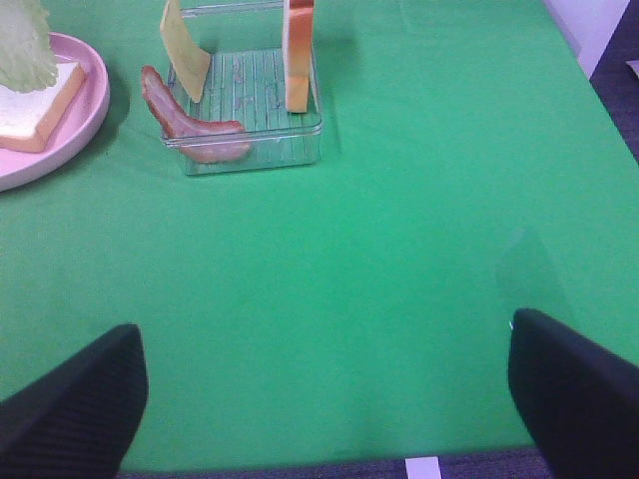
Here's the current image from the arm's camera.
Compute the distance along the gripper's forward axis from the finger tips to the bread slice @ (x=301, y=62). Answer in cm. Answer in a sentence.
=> The along-axis distance from the fingertips to the bread slice @ (x=301, y=62) works out to 35.5 centimetres.
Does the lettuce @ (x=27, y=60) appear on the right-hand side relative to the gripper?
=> no
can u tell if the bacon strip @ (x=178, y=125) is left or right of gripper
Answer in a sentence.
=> Measured against the claw, the bacon strip @ (x=178, y=125) lies left.
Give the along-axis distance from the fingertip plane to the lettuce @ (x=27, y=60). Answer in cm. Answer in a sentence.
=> The approach depth from the fingertips to the lettuce @ (x=27, y=60) is about 37.1 centimetres.
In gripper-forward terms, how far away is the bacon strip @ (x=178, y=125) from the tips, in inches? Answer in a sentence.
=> The axial distance from the jaws to the bacon strip @ (x=178, y=125) is 12.7 inches.
